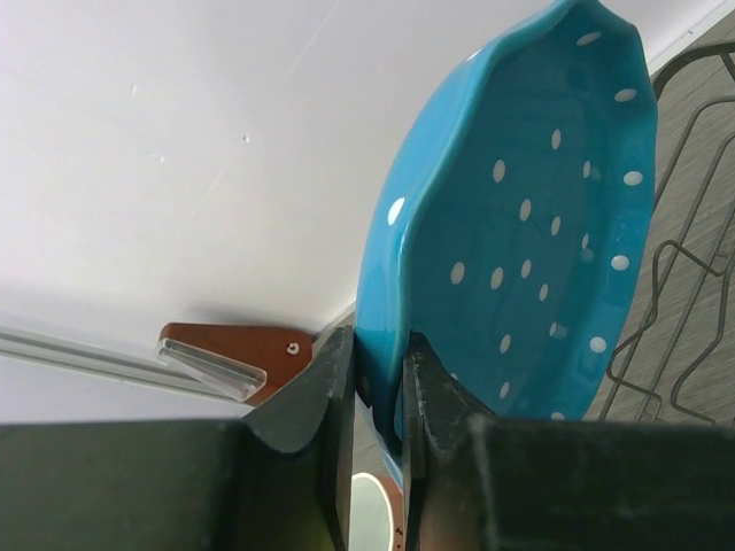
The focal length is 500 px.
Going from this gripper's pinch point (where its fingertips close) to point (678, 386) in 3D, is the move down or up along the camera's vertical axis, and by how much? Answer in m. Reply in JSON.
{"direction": "down", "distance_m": 0.052}

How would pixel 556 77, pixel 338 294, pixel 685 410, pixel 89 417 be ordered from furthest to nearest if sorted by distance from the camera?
1. pixel 89 417
2. pixel 338 294
3. pixel 685 410
4. pixel 556 77

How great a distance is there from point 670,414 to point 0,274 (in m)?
0.721

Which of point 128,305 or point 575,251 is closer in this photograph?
point 575,251

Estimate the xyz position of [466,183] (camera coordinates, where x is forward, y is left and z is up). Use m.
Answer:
(0.156, -0.032, 0.029)

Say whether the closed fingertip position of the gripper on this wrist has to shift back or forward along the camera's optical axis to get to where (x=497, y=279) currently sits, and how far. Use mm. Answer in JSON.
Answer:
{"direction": "forward", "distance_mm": 32}

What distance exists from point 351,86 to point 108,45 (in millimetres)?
197

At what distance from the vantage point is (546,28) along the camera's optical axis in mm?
137

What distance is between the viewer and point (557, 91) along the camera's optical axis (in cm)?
17.6

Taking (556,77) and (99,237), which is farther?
(99,237)

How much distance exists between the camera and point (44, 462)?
0.033m

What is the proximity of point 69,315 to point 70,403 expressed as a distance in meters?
0.134

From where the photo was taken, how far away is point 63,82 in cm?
42.3

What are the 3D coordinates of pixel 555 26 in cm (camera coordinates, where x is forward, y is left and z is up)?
(15.4, -5.9, 7.9)

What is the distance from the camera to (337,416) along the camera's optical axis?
0.082 metres

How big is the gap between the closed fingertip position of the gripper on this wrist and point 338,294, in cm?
53.1

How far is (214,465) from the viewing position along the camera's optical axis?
33mm

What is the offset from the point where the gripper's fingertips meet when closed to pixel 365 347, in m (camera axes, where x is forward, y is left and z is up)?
(-0.025, 0.002, 0.001)

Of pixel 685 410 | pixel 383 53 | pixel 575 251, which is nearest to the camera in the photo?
pixel 575 251

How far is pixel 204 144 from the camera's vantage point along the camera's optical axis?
1.568 ft

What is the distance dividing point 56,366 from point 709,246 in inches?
31.94

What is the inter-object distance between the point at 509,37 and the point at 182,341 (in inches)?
23.51

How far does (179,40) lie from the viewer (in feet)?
1.311

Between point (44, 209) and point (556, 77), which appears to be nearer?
point (556, 77)

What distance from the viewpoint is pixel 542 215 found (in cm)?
19.3

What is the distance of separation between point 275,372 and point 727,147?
0.552 metres

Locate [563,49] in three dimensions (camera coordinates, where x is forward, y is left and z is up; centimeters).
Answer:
(16.7, -6.7, 7.7)
